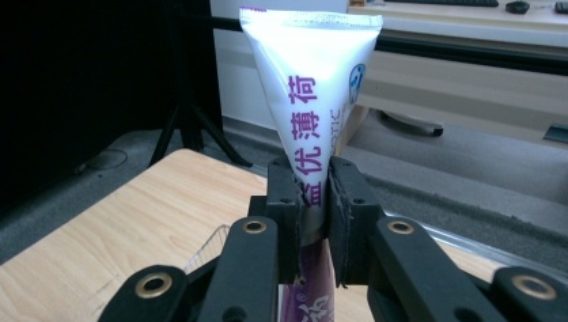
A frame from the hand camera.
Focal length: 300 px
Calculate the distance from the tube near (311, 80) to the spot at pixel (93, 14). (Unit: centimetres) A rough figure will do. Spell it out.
one hundred fifty centimetres
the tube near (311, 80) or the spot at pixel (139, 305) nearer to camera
the spot at pixel (139, 305)
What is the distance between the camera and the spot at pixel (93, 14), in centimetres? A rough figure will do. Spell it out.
one hundred twenty-one centimetres
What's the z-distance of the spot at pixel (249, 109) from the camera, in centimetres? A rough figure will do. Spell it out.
one hundred sixty-eight centimetres
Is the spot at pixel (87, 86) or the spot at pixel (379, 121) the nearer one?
the spot at pixel (87, 86)
